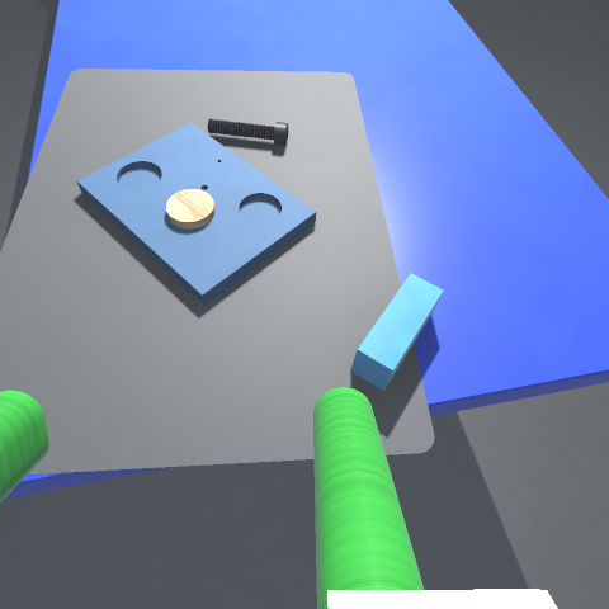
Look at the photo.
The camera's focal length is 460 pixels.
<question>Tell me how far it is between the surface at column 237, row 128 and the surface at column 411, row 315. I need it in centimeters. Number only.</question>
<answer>29.8</answer>
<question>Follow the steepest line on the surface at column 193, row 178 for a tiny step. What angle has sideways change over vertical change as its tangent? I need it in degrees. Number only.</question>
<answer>90</answer>
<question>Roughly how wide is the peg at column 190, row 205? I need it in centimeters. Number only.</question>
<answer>4.4</answer>
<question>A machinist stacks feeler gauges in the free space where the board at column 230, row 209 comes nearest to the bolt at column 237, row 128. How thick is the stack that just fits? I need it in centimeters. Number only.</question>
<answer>0.7</answer>
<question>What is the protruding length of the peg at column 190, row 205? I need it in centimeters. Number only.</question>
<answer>0.9</answer>
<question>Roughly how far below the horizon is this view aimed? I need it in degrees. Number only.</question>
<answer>56</answer>
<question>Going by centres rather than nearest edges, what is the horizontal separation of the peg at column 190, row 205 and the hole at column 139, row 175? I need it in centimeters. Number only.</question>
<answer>7.5</answer>
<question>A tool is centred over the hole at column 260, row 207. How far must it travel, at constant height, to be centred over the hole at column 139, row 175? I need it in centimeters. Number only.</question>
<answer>12.9</answer>
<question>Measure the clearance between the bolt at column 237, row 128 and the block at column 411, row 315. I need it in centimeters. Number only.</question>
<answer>22.5</answer>
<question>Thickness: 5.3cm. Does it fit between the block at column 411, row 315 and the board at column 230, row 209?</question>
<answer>Yes</answer>
